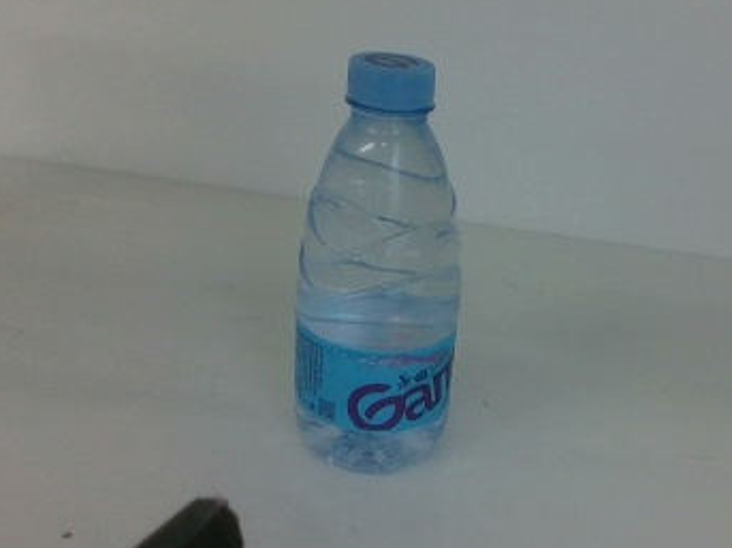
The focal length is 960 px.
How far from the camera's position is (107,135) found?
27.38 inches

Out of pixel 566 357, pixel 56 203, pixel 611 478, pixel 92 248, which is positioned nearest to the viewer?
pixel 611 478

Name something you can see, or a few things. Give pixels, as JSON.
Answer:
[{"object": "water bottle", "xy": [383, 271]}]

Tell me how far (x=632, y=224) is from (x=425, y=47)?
18.3 centimetres

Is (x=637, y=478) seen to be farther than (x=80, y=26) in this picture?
No

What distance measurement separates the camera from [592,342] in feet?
1.750

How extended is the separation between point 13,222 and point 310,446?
0.289m

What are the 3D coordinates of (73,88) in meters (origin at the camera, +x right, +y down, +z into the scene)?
(-0.196, -0.125, 0.685)

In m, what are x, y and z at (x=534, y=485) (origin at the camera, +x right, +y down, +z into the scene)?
(0.073, 0.092, 0.415)

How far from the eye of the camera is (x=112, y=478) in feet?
1.323

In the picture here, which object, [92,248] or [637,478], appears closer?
[637,478]

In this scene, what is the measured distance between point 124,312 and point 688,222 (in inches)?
14.45

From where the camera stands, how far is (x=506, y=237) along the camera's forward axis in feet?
2.141

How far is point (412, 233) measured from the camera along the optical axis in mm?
366

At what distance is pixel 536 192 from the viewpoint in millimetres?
651

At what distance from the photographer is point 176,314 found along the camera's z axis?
1.738 ft

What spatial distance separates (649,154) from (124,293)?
33.9cm

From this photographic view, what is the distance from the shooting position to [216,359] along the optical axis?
491mm
